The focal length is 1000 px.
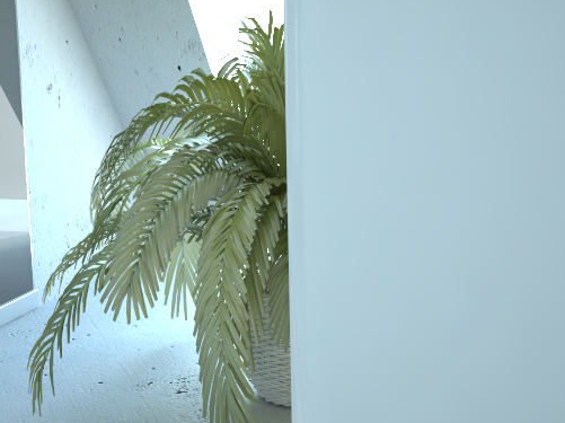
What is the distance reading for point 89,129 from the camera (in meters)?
3.42

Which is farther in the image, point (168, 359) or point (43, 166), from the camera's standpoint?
point (43, 166)

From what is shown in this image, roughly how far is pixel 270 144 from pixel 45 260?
1.27m

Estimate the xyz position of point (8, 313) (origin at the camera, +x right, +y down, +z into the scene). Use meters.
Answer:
(-0.82, 0.30, 2.99)

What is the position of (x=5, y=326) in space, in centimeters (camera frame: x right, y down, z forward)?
(-82, 34, 296)

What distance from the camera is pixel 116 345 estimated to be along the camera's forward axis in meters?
2.76

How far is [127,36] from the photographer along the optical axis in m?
3.31

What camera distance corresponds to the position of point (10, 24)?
2944 mm

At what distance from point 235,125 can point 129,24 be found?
1.26 metres

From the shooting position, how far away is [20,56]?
300cm

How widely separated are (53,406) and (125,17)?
55.7 inches

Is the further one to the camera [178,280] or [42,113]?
[42,113]

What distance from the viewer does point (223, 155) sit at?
2.14 metres

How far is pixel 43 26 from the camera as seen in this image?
3114mm

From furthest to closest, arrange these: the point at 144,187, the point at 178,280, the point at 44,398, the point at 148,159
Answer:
the point at 178,280
the point at 44,398
the point at 148,159
the point at 144,187

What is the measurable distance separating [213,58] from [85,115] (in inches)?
18.9

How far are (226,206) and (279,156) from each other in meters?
0.26

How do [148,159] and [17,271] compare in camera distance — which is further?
[17,271]

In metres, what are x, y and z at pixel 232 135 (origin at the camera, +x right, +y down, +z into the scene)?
(-0.11, -0.17, 2.18)

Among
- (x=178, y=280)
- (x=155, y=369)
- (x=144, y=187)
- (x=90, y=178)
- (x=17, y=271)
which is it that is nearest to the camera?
(x=144, y=187)

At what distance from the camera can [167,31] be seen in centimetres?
325

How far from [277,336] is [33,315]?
1287mm

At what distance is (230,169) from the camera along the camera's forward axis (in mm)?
2163
